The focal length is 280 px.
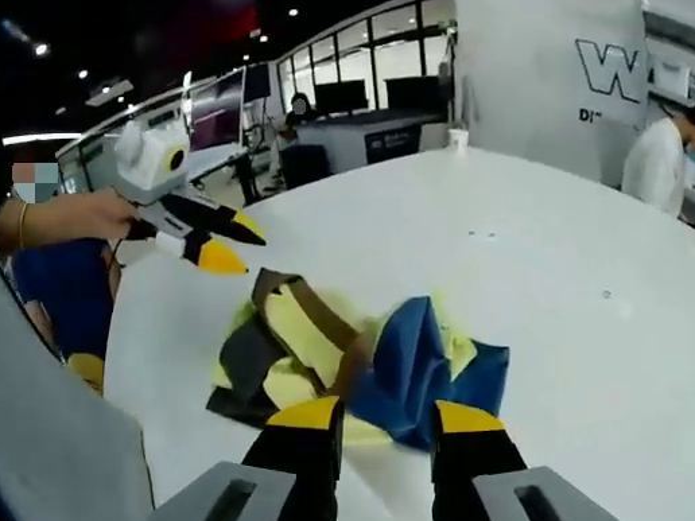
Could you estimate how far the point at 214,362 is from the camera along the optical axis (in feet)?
0.90

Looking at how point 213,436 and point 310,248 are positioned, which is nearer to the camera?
point 213,436

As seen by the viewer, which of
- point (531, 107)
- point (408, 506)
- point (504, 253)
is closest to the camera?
point (408, 506)

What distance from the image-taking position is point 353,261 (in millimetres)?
404

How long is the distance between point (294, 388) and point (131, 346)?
285 mm

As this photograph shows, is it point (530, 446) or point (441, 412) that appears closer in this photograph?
point (441, 412)

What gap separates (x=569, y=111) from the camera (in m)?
1.56

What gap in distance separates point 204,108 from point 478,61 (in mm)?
2499

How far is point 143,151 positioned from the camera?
0.689 feet

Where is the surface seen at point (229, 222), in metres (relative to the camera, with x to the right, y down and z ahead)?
(-0.131, -0.042, 0.297)

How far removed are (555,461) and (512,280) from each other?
0.23 meters

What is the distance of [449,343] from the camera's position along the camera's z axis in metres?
0.24

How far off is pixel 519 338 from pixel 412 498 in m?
0.19

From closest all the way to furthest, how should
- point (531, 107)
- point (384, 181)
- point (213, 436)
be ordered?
point (213, 436)
point (384, 181)
point (531, 107)

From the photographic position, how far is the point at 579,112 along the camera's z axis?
1.48 meters

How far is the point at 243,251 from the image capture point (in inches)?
19.12

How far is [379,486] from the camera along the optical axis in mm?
155

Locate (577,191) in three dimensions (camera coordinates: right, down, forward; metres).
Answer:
(0.603, -0.193, 0.561)

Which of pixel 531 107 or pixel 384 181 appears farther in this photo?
pixel 531 107

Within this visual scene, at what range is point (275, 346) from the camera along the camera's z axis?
237 mm

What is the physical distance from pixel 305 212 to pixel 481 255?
36.6 centimetres

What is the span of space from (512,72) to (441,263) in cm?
256.6

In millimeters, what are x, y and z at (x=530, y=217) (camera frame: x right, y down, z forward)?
(345, -86, 460)
